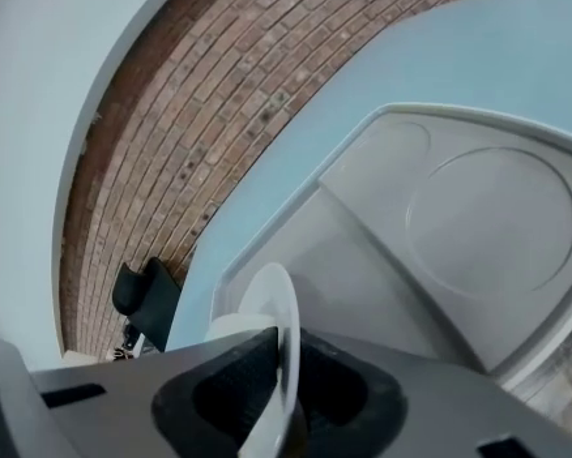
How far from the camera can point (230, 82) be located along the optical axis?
24.89 inches

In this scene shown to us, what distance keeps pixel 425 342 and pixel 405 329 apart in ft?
0.041

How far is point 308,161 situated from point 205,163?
580 mm

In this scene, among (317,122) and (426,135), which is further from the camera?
(317,122)

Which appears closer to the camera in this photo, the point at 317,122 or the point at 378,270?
the point at 378,270

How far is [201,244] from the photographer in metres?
0.743

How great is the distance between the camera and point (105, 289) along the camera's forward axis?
1.011 m

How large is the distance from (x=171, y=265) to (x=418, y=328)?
1.159 metres

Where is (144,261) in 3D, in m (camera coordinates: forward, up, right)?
(0.953, -0.179, -0.788)

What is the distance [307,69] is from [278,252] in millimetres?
776

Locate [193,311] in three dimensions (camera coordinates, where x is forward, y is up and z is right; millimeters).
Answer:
(397, -183, -205)

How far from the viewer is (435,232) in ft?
0.318

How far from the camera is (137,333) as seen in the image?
3.242 feet

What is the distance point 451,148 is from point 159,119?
0.900 m

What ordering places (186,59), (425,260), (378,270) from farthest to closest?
(186,59) > (378,270) > (425,260)

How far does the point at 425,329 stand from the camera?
77mm

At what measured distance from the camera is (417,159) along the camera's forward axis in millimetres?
130

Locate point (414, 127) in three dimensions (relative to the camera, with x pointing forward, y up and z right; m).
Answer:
(0.146, 0.091, 0.114)

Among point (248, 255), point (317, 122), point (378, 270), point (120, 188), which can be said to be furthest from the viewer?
point (120, 188)

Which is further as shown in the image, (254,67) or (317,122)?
(254,67)

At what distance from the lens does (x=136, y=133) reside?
65.2 centimetres

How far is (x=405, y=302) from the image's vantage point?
93 mm

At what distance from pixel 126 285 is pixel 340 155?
1.132 m
